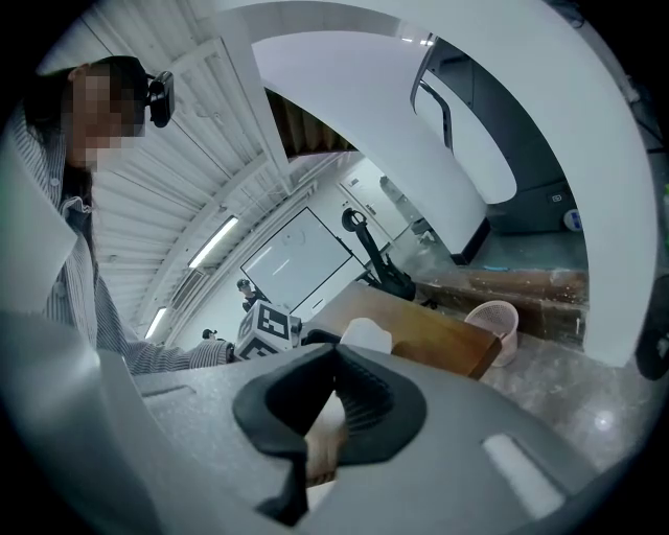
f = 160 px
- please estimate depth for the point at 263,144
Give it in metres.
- roughly 1.689 metres
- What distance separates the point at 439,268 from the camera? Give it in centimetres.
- roughly 119.9 centimetres
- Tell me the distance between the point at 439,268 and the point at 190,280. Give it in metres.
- roughly 4.262 metres
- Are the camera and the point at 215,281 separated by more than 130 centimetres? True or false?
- true
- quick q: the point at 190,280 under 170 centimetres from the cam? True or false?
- false
